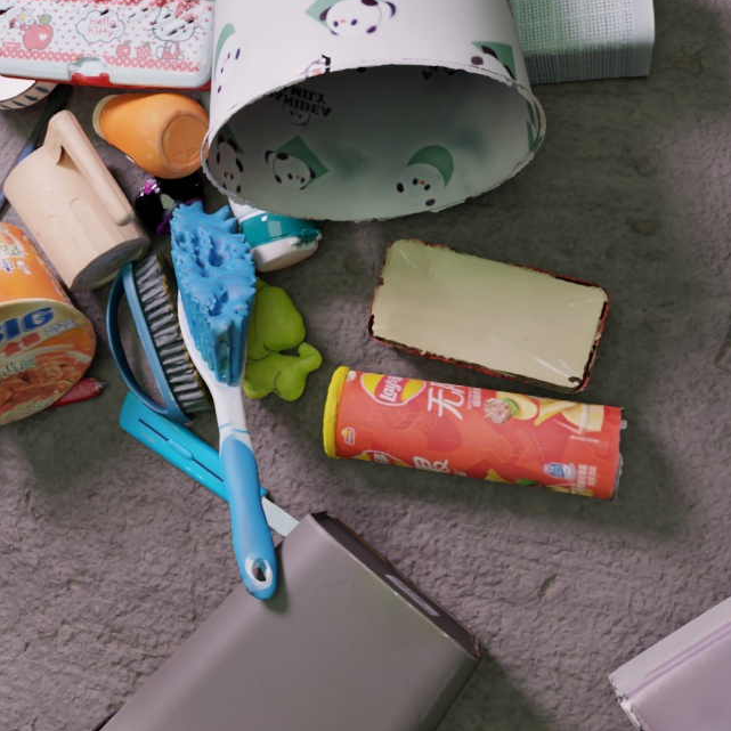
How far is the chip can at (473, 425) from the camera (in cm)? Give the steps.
Opposite edges: (324, 408), (621, 455)
Physical span across the view ≈ 22.7 cm
Apparent span = √((621 − 324)² + (455 − 408)²) = 301 px
Focal length ≈ 1050 px
Depth = focal length × physical span ÷ apparent span = 1050 × 22.7 ÷ 301 = 79.2 cm
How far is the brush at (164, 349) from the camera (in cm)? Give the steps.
Opposite edges: (127, 263), (182, 423)
Physical span across the view ≈ 14.0 cm
Apparent span = √((182 − 127)² + (423 − 263)²) = 169 px
Depth = focal length × physical span ÷ apparent span = 1050 × 14.0 ÷ 169 = 87.0 cm
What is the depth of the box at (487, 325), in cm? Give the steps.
Opposite edges: (375, 288), (599, 343)
Physical span across the view ≈ 17.4 cm
Apparent span = √((599 − 375)² + (343 − 288)²) = 231 px
Depth = focal length × physical span ÷ apparent span = 1050 × 17.4 ÷ 231 = 79.1 cm
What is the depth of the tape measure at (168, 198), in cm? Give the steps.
Opposite edges: (144, 227), (201, 174)
Physical span across the view ≈ 6.5 cm
Apparent span = √((201 − 144)² + (227 − 174)²) = 78 px
Depth = focal length × physical span ÷ apparent span = 1050 × 6.5 ÷ 78 = 87.5 cm
